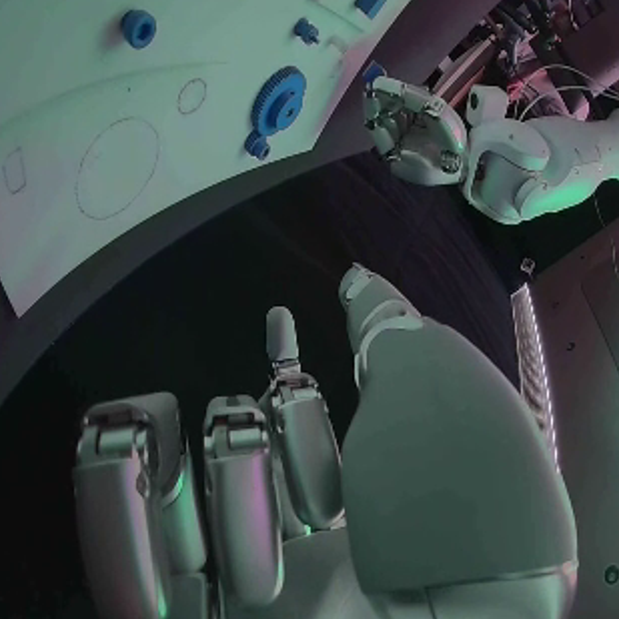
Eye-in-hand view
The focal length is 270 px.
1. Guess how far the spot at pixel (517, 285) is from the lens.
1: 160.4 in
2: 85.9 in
2: 85.9 in
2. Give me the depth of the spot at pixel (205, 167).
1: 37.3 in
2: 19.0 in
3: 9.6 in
3: 9.6 in
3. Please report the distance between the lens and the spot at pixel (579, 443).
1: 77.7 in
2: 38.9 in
2: 38.9 in
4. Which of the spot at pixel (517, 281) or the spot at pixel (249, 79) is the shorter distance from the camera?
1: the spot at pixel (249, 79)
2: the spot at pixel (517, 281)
1: the spot at pixel (249, 79)
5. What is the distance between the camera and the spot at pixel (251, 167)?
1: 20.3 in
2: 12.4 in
2: 12.4 in
